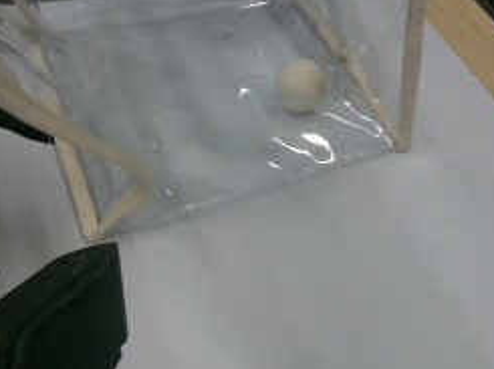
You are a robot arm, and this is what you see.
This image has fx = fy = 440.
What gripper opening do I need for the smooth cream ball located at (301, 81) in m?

0.041

